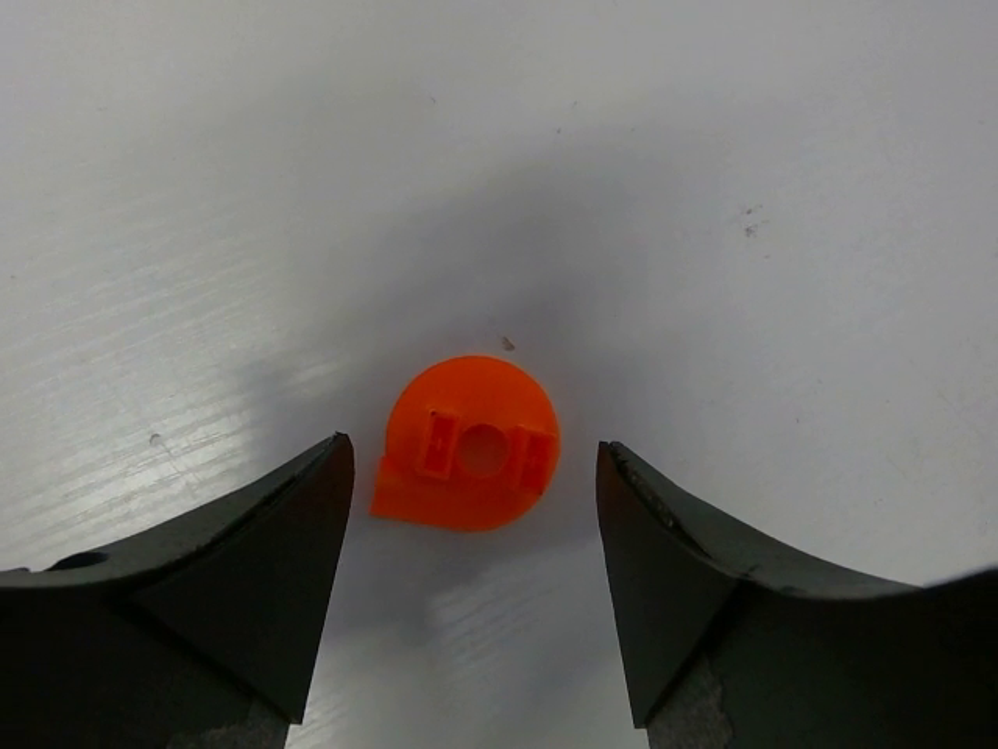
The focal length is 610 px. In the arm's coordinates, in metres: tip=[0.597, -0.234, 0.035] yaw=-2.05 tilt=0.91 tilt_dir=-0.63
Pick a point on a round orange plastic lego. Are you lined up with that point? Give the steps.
Round orange plastic lego: pixel (473, 445)
Going straight down, the gripper lands at: (468, 448)
Offset right in the image ≈ 0.001 m
Offset up in the image ≈ 0.000 m
Image right, in the arm's axes = (cos(yaw), sin(yaw)) = (cos(-2.05), sin(-2.05)) = (-0.461, -0.887)
Image up, in the arm's axes = (-sin(yaw), cos(yaw)) = (0.887, -0.461)
Move = offset right × image right + offset up × image up = 0.001 × (-0.461, -0.887) + 0.000 × (0.887, -0.461) = (0.000, -0.001) m
New position = tip + move = (0.597, -0.234) + (0.000, -0.001) = (0.597, -0.235) m
Length of the move = √(0.000² + (-0.001)²) = 0.001 m
Lined up (within 0.02 m)? 0.001 < 0.02, so yes
